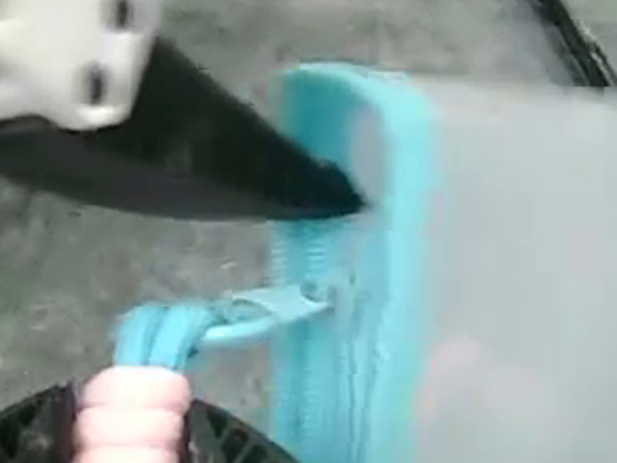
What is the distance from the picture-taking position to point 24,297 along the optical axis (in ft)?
0.865

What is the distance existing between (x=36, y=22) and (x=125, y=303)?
0.580 ft

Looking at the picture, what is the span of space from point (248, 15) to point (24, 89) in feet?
0.626

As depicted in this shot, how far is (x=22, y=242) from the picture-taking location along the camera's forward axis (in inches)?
10.43

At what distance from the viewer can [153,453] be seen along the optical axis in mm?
124

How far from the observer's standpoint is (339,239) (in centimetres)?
18.0

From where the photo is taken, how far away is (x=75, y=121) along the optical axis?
0.113m

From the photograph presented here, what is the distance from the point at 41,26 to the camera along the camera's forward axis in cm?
10.3

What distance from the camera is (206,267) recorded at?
11.00 inches

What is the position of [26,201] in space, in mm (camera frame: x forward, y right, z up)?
(266, -81, 9)

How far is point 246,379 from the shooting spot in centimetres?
28.0

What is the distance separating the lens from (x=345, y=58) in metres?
0.298

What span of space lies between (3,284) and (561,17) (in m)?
0.191

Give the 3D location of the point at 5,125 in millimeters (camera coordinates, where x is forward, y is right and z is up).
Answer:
(114, -37, 13)

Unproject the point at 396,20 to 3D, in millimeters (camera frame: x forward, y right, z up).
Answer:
(304, 26, 65)

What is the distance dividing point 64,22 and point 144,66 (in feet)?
0.064
